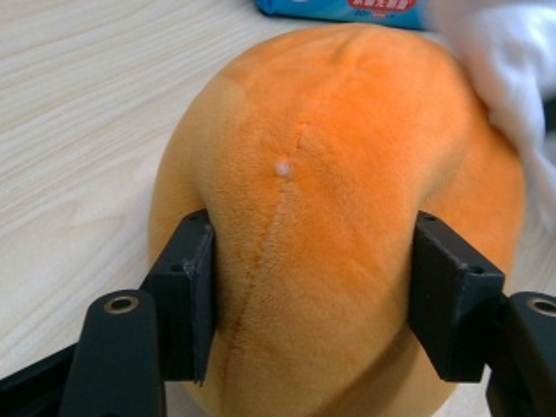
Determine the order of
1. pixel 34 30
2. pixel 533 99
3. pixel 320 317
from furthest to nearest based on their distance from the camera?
pixel 34 30, pixel 533 99, pixel 320 317

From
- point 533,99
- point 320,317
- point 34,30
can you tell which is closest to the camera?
point 320,317

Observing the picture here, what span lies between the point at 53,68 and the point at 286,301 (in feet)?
0.738

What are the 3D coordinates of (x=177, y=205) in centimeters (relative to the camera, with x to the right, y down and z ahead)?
(-2.6, -0.1, 10.0)

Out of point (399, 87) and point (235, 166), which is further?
point (399, 87)

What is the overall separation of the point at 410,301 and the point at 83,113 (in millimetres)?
198

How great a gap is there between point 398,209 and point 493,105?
0.162 ft

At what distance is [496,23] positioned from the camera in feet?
0.329

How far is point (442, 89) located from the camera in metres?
0.100

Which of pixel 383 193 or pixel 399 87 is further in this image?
pixel 399 87

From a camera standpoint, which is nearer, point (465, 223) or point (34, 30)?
point (465, 223)

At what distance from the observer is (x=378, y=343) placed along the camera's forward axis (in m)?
0.083

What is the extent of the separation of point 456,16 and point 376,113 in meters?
0.034

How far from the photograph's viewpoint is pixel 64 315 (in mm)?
147

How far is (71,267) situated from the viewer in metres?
0.159

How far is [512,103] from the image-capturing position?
4.06 inches

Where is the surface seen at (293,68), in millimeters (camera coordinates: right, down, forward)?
(4, -38, 104)

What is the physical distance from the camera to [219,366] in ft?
0.276

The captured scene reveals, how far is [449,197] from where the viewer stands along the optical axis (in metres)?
0.095

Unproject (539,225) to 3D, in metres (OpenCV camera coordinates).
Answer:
(0.154, 0.010, 0.226)

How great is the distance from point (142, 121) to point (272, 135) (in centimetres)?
15.4

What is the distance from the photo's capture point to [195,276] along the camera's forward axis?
0.231ft
